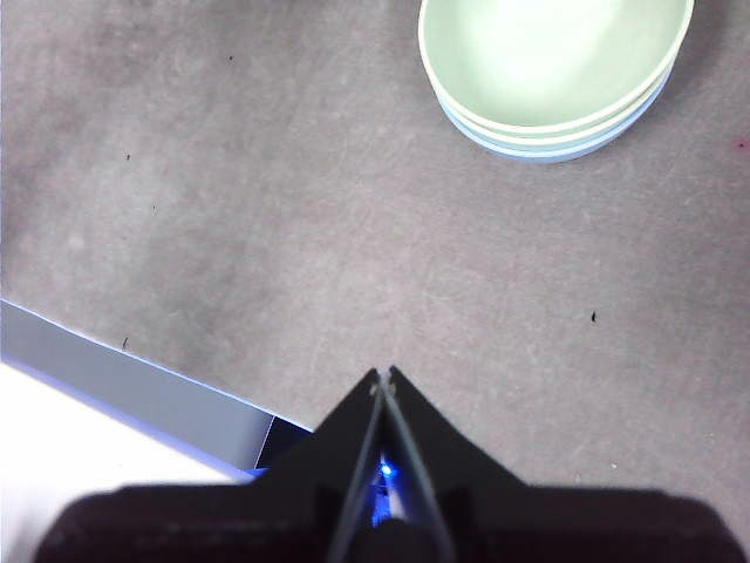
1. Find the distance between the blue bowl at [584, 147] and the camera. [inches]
11.7
